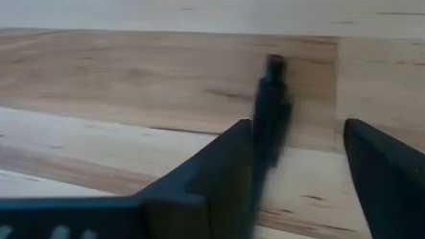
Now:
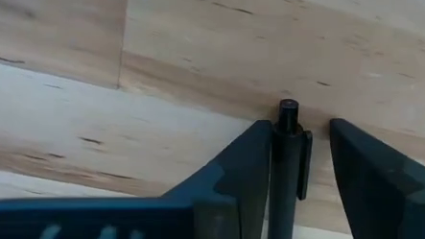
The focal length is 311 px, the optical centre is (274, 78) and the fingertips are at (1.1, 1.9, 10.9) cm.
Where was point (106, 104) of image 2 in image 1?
[326, 165]
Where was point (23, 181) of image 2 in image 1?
[264, 232]
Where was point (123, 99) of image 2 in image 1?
[339, 160]
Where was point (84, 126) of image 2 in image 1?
[310, 185]
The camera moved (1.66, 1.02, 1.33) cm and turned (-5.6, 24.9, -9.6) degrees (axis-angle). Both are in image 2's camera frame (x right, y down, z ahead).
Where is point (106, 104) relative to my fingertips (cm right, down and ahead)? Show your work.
Match in image 1: (326, 165)
Lens distortion: small
Corrected for the turn = (326, 165) rotated by (5.6, -24.9, 9.6) degrees = (176, 131)
Disparity in x = 176 - 106 = 70 px
Pixels from centre = 176 - 274 = -98 px
Depth = (focal length * move right - pixels from centre * move ahead) / disparity = (311 * 1.66 - (-98) * 1.33) / 70 = (516.26 - (-130.34)) / 70 = 646.6 / 70 = 9.2 cm
Right of the camera = (x - centre x) * depth / focal length = (106 - 274) * 9.2 / 311 = -5.0 cm
Down from the camera = (y - centre y) * depth / focal length = (104 - 78) * 9.2 / 311 = 0.8 cm
Offset = (right, down, depth) - fingertips = (-5.0, 0.8, 9.2) - (1.1, 1.9, 10.9) = (-6.1, -1.1, -1.7) cm
Between the fingers? no
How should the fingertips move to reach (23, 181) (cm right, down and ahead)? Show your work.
Match in image 1: (264, 232)
Lens distortion: small
Corrected for the turn = (264, 232) rotated by (5.6, -24.9, 9.6) degrees = (95, 197)
Disparity in x = 95 - 23 = 72 px
Pixels from centre = 95 - 274 = -179 px
Depth = (focal length * move right - pixels from centre * move ahead) / disparity = (311 * 1.66 - (-179) * 1.33) / 72 = (516.26 - (-238.07)) / 72 = 754.33 / 72 = 10.5 cm
Right of the camera: about -8.6 cm
Down from the camera: about 3.6 cm
Offset = (right, down, depth) - fingertips = (-8.6, 3.6, 10.5) - (1.1, 1.9, 10.9) = (-9.7, 1.7, -0.4) cm
Between the fingers? no
